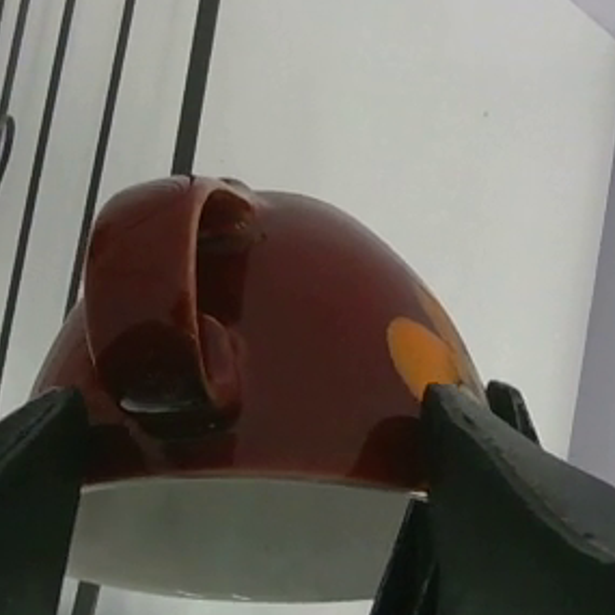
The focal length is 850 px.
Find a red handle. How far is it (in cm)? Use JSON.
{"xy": [162, 357], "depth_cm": 13.2}
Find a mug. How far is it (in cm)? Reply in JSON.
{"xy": [255, 350], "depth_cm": 15.2}
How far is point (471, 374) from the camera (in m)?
0.18
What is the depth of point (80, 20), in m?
0.38
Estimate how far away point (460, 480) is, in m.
0.12
